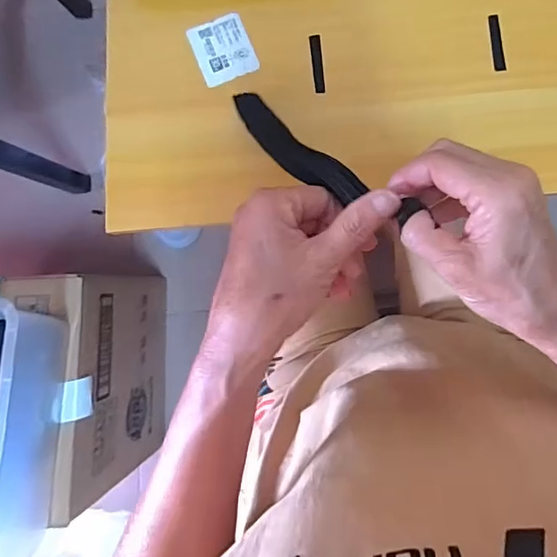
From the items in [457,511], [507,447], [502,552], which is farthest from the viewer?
[507,447]

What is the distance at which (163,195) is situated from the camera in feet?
1.45

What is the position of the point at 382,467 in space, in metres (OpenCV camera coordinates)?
(0.054, 0.091, 0.267)

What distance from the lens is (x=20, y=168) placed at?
0.77 metres

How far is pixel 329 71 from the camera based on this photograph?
41.9cm

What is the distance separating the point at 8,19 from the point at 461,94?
957 millimetres

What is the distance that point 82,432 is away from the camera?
2.255 feet

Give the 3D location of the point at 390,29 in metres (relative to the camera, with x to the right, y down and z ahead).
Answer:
(0.102, -0.231, 0.422)

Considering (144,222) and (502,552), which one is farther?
(144,222)

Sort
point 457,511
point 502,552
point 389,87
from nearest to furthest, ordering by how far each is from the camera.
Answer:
point 502,552 < point 457,511 < point 389,87

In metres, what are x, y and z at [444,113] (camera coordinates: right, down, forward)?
(0.149, -0.148, 0.415)

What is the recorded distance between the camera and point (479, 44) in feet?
1.33

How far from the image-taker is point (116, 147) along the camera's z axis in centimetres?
44.1

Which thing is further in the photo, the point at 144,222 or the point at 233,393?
the point at 144,222

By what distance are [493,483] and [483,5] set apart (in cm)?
38.9

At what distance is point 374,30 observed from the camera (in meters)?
0.42

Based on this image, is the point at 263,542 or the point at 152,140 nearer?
the point at 263,542

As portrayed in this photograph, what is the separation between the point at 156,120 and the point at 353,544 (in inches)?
14.18

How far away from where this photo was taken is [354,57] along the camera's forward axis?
16.58 inches

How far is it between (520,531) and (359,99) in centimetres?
33.4

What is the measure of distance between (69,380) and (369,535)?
0.52 m

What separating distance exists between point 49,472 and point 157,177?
0.40 metres

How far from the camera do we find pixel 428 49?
41.8 centimetres
